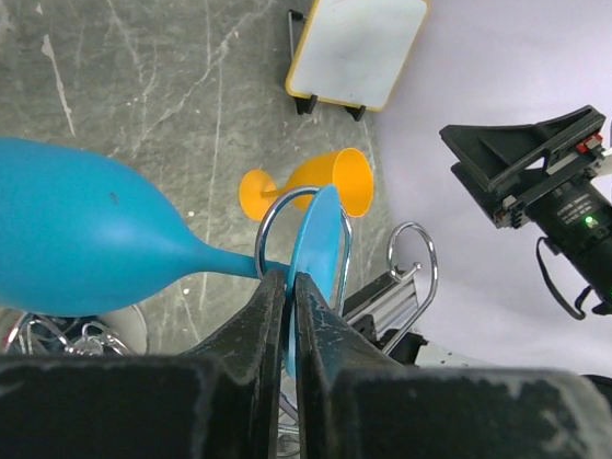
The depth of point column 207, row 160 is twenty-two inches.
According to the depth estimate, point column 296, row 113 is twenty-seven inches from the camera.
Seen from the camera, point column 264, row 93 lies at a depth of twenty-five inches.
